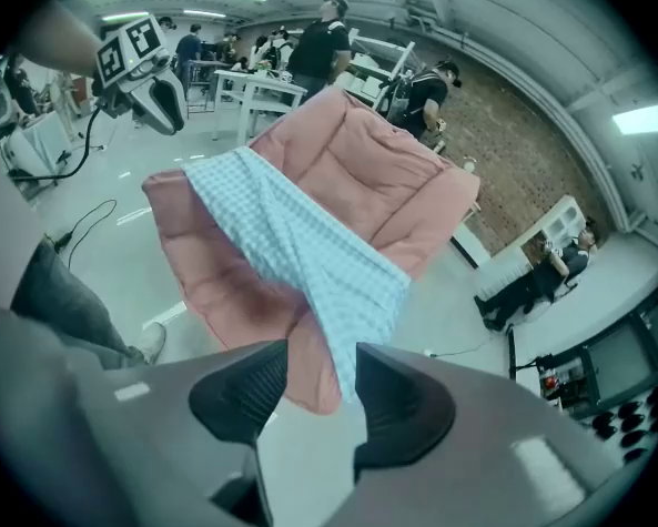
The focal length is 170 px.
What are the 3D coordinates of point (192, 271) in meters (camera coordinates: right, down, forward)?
(-0.333, 0.021, 0.339)

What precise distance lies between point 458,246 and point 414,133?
1924 millimetres

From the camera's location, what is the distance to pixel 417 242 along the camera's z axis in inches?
14.78

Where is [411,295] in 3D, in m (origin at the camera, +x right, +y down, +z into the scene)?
(0.695, 0.274, 1.330)

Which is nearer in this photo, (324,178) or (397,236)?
(397,236)

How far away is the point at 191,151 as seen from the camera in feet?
3.985

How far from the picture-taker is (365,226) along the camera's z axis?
0.521m

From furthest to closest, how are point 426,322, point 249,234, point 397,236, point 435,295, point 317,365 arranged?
point 435,295 → point 426,322 → point 397,236 → point 249,234 → point 317,365

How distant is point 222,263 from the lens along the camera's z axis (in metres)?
0.396

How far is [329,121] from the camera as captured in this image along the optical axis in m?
0.460

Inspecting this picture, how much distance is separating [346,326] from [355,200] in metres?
0.426

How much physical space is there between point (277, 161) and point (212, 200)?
25.3cm

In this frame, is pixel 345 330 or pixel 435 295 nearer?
pixel 345 330

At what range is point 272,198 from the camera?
36.8 cm

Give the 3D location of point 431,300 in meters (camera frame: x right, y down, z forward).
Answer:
(0.950, 0.344, 1.412)

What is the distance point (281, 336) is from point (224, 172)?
41.2cm

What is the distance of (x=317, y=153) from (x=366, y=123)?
0.639ft

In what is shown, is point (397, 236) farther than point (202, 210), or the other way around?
point (397, 236)

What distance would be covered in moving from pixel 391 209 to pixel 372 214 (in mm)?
64

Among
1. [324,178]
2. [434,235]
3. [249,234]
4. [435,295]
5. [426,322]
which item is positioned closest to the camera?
[249,234]

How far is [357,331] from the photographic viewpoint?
0.255 meters

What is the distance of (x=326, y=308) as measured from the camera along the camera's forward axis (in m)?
0.265

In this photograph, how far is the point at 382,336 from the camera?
27.1cm
